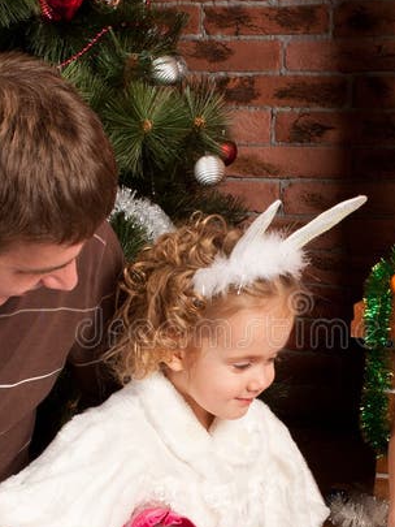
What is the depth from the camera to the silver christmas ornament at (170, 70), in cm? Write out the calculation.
Opposite edges: (151, 70), (186, 70)
True size across the line of sight ≈ 5.8 cm
Size in the image = 186 - 151 = 35 px
Focal length ≈ 1240 px
Depth = focal length · true size / size in the image = 1240 · 5.8 / 35 = 205.5 cm
